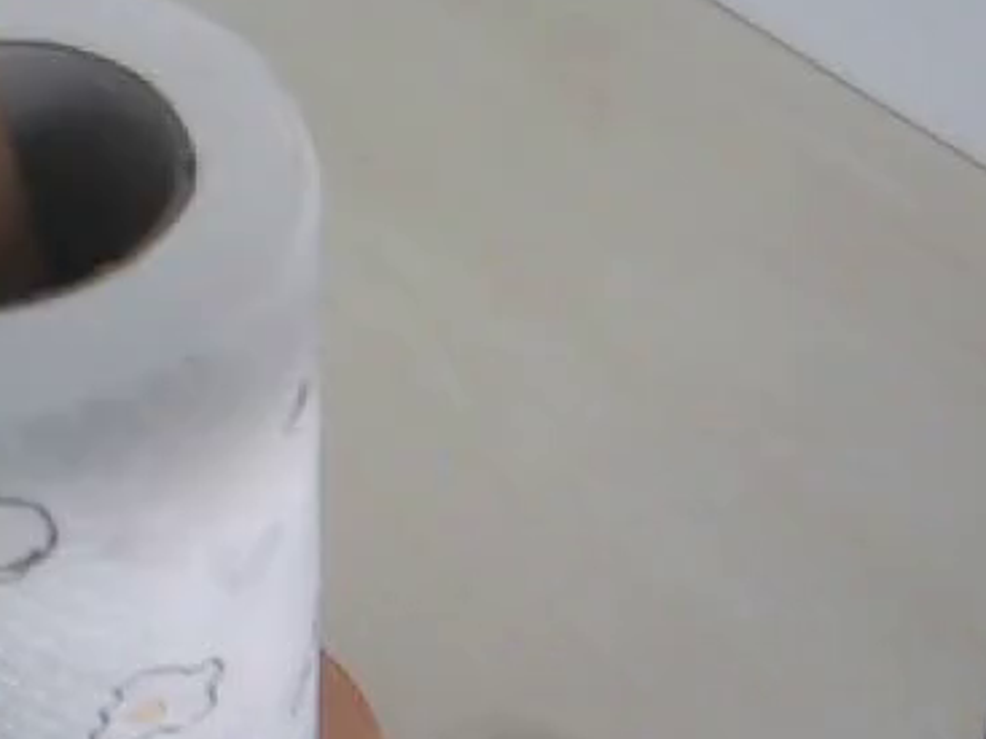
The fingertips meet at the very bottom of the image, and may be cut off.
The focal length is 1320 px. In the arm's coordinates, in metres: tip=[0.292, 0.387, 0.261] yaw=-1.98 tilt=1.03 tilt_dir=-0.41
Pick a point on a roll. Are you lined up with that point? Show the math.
Roll: at (71, 474)
Where the gripper would land, going straight down: below the image
Offset right in the image ≈ -0.043 m
Offset up in the image ≈ 0.028 m
Image right, in the arm's axes = (cos(yaw), sin(yaw)) = (cos(-1.98), sin(-1.98)) = (-0.398, -0.917)
Image up, in the arm's axes = (-sin(yaw), cos(yaw)) = (0.917, -0.398)
Move = offset right * image right + offset up * image up = -0.043 * (-0.398, -0.917) + 0.028 * (0.917, -0.398) = (0.043, 0.028) m
Goal = tip + move = (0.292, 0.387) + (0.043, 0.028) = (0.335, 0.415) m
Length of the move = sqrt(0.043^2 + 0.028^2) = 0.051 m
Lined up (within 0.02 m)? 0.051 >= 0.02, so no
